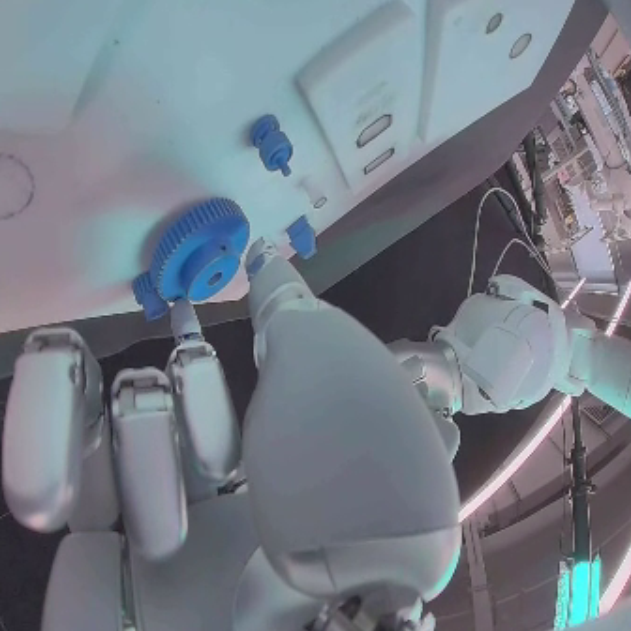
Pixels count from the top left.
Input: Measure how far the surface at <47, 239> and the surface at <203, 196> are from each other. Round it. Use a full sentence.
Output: The surface at <47, 239> and the surface at <203, 196> sit about 8 cm from each other.
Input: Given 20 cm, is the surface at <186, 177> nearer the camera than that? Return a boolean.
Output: true
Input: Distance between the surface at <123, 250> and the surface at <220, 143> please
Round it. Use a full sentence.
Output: Between the surface at <123, 250> and the surface at <220, 143>, the distance is 7 cm.
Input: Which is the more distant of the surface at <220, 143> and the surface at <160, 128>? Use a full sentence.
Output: Of the pair the surface at <220, 143> and the surface at <160, 128>, the one farther out is the surface at <220, 143>.
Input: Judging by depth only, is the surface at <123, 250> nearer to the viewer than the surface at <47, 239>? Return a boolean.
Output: false
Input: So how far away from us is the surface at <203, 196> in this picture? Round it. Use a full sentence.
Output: The range from the camera to the surface at <203, 196> is 12 cm.
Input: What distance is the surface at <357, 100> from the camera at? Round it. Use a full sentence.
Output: The camera sees the surface at <357, 100> at a depth of 11 cm.
